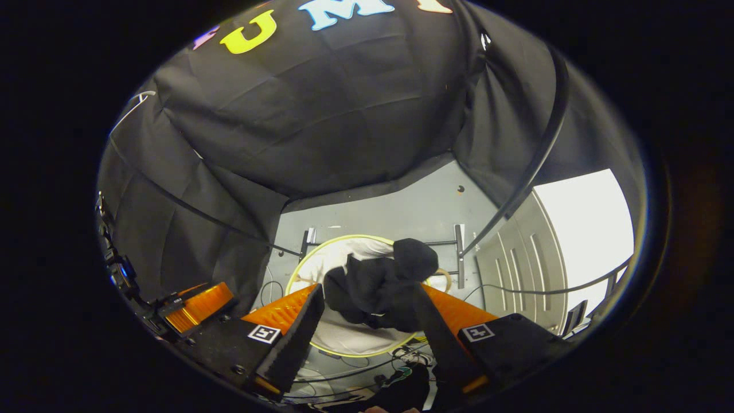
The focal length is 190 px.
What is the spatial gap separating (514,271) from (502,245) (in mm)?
113

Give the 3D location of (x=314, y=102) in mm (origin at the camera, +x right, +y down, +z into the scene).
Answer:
(-226, -509, 616)

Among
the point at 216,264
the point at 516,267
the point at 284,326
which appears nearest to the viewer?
the point at 284,326

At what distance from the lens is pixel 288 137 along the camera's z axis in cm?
72.7

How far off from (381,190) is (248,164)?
777 millimetres

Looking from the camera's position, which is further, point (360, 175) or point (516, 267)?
point (360, 175)

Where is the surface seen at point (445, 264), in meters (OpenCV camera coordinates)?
(0.372, 0.295, 0.804)

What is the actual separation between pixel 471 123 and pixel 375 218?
80.9cm

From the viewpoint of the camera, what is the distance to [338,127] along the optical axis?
73.0cm

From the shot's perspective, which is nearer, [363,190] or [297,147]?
[297,147]

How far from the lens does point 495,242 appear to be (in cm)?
51.3

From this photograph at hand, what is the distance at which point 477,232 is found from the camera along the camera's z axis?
83.1 cm

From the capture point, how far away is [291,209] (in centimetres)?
108.1

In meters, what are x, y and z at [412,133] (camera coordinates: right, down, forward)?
(0.211, -0.428, 0.803)

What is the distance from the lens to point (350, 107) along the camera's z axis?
65.5 cm

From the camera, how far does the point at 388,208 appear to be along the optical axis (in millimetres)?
1034

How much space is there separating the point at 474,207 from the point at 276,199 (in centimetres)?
113.3

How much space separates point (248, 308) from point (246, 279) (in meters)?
0.262

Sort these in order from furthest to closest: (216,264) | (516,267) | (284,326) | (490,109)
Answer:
(216,264), (490,109), (516,267), (284,326)

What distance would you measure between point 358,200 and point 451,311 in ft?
3.394

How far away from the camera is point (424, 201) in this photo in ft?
3.278

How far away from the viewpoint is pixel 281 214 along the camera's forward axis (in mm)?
1204
